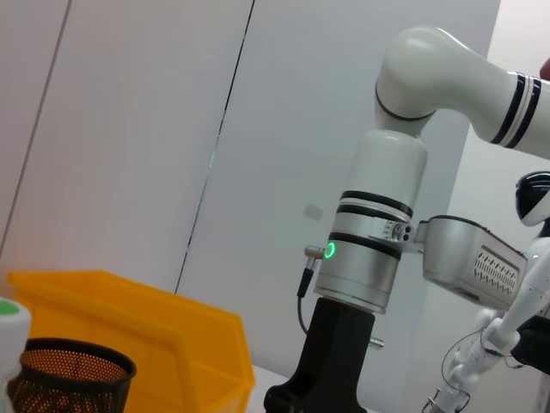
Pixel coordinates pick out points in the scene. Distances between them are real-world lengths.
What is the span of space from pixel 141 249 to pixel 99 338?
32.6cm

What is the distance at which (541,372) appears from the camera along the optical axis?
1.947 metres

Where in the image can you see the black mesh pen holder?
[66, 375]

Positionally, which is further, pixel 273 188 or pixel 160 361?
pixel 273 188

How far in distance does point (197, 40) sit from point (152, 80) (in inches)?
4.89

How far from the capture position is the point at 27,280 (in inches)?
18.75

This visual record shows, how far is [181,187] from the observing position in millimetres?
840

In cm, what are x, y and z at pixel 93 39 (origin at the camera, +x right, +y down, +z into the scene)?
(-19.4, -18.7, 58.3)

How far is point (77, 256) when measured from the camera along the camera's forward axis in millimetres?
642

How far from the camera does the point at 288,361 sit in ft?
2.770

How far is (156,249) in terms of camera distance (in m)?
0.815

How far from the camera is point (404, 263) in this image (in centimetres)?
81.0

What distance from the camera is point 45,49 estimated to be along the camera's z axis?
20.63 inches

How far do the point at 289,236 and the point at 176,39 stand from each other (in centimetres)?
35.0

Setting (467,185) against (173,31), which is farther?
(467,185)

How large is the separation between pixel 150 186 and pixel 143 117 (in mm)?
105

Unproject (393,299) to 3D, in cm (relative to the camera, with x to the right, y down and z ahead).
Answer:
(19.1, 14.0, 80.9)

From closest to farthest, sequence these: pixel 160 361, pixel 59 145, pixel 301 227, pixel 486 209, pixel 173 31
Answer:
pixel 160 361, pixel 59 145, pixel 173 31, pixel 301 227, pixel 486 209

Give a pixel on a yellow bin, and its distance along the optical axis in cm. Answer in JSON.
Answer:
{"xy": [147, 331], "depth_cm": 43.7}
